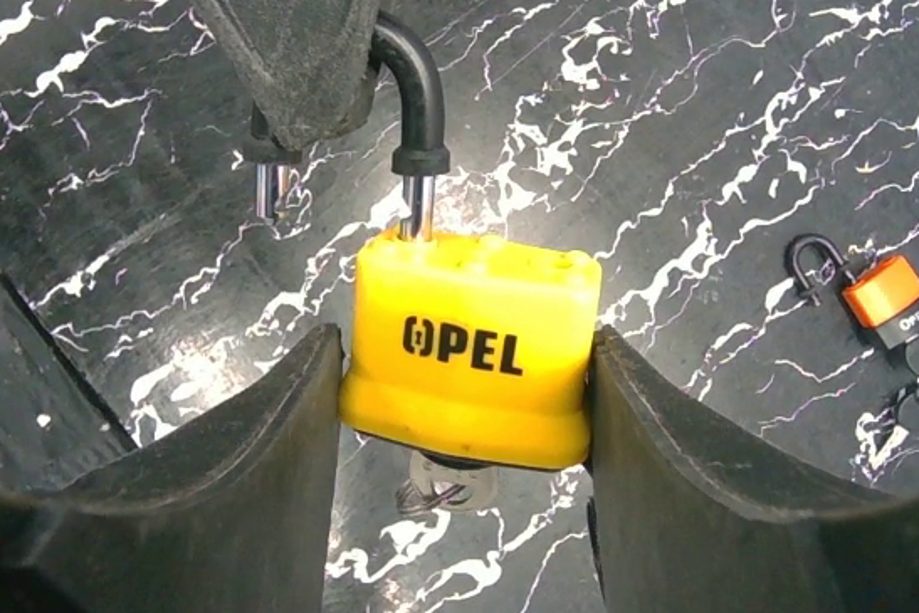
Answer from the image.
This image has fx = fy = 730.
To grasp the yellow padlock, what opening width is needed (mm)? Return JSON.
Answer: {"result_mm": 41}
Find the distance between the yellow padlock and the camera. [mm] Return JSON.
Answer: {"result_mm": 124}
